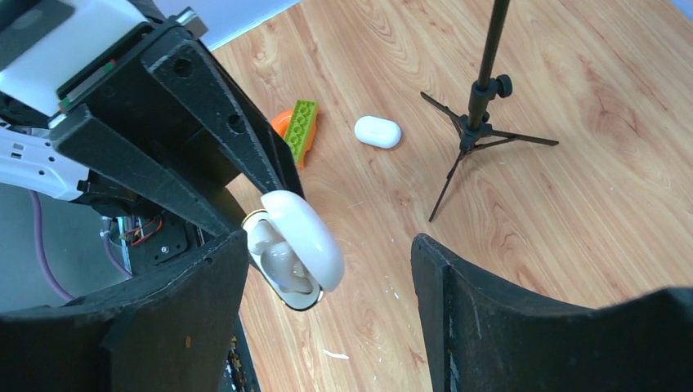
Q: Tell me which of point x=216, y=40 and point x=507, y=55 is more distant from the lens. Reply in plain English.
A: The more distant is point x=216, y=40.
Q: What distance separates point x=230, y=262 from point x=87, y=257 in millimeters? Reply in plain English.
A: Just about 589 millimetres.
Q: Which one is closer to the lens, point x=230, y=262 or point x=242, y=341, in this image? Reply in plain English.
A: The nearer one is point x=230, y=262.
Q: I'm wondering how far point x=207, y=105 is from point x=507, y=55. Measure in millimeters. Reply in plain English.
A: ~477 millimetres
Q: How far is point x=242, y=341 to point x=508, y=86 in millimeters? Reply in plain English.
A: I'd say 458 millimetres.
Q: Report the depth value at point x=508, y=86. Measure in millimeters. Reply in plain English.
A: Maybe 326 millimetres.
Q: How far does point x=87, y=257 lie from the point of view of this shot in millimeters? Reply in plain English.
A: Estimated at 569 millimetres.
